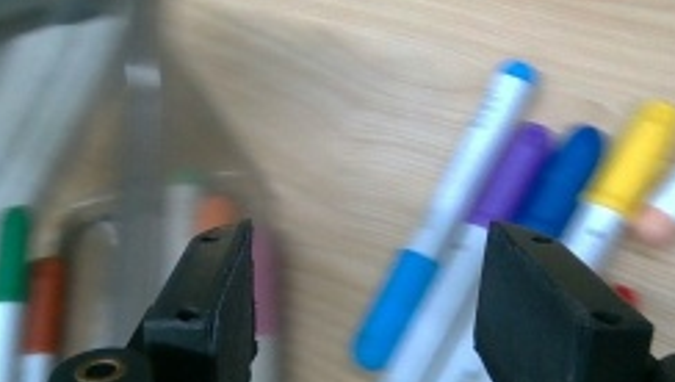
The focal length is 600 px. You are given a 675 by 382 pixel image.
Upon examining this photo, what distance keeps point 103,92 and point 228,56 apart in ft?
0.248

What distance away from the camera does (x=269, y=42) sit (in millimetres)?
309

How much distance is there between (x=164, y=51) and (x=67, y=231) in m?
0.183

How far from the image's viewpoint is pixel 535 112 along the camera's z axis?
0.252m

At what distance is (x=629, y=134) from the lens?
8.76 inches

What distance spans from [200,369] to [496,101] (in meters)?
0.196

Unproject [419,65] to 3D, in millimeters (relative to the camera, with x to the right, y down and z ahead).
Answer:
(36, -56, 277)

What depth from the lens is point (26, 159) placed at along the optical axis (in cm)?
32.3

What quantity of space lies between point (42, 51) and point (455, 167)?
10.04 inches

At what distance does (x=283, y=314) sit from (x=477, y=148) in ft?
0.340

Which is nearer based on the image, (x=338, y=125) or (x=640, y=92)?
(x=640, y=92)

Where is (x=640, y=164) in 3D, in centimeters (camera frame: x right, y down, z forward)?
(10.6, -0.9, 21.7)

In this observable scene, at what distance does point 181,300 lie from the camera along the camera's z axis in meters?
0.078

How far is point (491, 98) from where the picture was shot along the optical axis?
0.803ft

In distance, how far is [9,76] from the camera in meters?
0.351

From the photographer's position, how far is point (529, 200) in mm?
224

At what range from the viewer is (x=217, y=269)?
0.088 meters

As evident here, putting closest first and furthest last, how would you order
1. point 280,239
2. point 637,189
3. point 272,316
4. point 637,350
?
point 637,350 → point 637,189 → point 272,316 → point 280,239

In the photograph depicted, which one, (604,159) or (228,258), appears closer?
(228,258)

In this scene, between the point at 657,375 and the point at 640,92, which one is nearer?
the point at 657,375

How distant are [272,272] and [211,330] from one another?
0.175 meters

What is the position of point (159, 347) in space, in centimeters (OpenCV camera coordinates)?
(-2.2, 2.0, 7.3)

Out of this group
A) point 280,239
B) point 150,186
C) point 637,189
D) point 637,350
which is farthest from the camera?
point 280,239
